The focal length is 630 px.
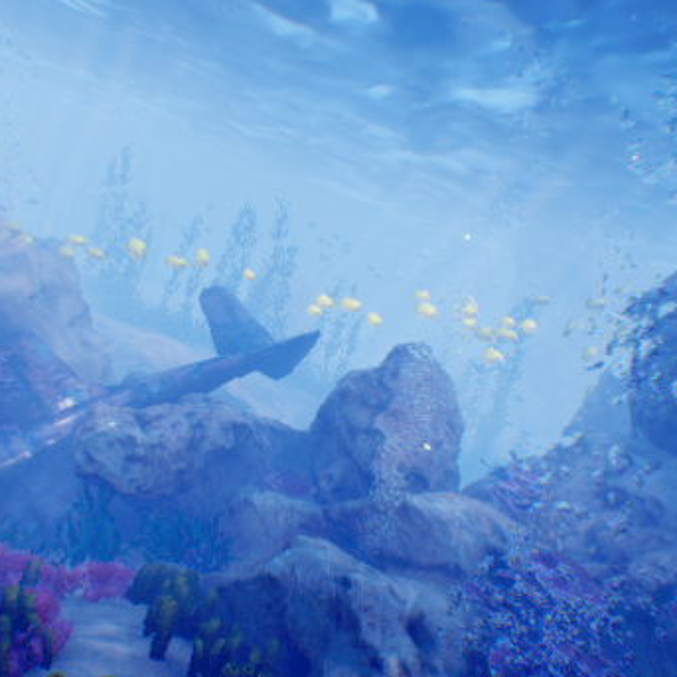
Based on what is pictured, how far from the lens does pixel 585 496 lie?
1093 centimetres

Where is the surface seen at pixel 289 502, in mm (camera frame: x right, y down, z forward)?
(-914, 2885, 10919)

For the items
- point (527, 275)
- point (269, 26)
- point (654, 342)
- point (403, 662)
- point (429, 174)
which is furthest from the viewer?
point (527, 275)

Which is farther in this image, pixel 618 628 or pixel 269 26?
pixel 269 26

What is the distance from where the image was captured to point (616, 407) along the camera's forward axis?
58.2 feet

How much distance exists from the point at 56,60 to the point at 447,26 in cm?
3253

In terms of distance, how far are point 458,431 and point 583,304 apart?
106ft

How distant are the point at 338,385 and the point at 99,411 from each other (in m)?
4.51

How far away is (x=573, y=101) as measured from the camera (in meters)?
19.5

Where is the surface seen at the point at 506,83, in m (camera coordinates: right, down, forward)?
(4.85, -7.53, 19.74)

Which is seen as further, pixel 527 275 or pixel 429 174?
pixel 527 275

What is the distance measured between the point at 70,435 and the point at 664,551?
10.2 m

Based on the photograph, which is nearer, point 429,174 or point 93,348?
point 93,348

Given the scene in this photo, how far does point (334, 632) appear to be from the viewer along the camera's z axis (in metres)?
6.93

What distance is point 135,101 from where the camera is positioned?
46111 mm

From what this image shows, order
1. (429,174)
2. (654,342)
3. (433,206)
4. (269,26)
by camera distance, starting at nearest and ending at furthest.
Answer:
(654,342) → (269,26) → (429,174) → (433,206)

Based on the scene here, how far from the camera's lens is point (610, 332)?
42.1 m

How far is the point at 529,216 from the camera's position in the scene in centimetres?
4030

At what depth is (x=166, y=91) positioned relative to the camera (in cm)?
3826

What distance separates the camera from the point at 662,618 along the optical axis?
25.8 feet

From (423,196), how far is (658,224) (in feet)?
58.5

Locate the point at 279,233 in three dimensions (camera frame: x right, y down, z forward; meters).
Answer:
(-3.17, -5.24, 32.05)

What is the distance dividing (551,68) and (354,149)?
20.4 m
